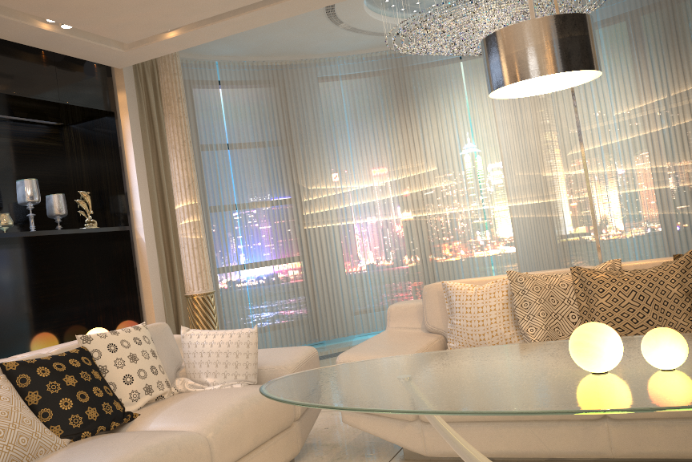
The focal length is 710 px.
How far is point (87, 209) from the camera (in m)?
5.28
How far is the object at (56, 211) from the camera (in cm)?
541.2
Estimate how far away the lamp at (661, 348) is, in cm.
196.0
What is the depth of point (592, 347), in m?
1.97
